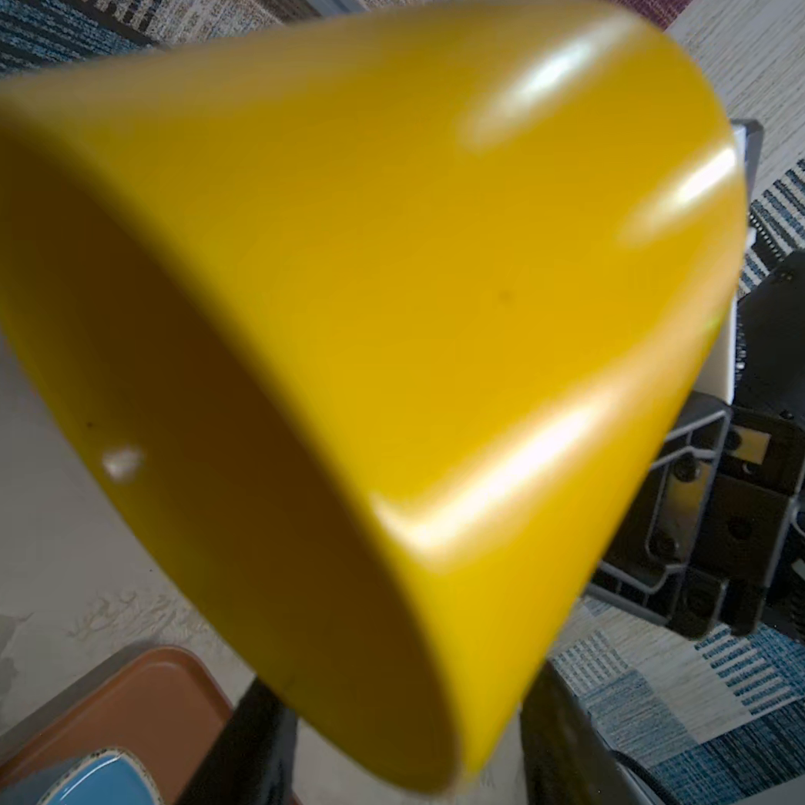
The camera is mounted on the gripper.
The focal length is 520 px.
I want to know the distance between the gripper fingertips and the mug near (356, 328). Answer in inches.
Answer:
3.0 inches
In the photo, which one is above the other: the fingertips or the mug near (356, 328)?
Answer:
the mug near (356, 328)
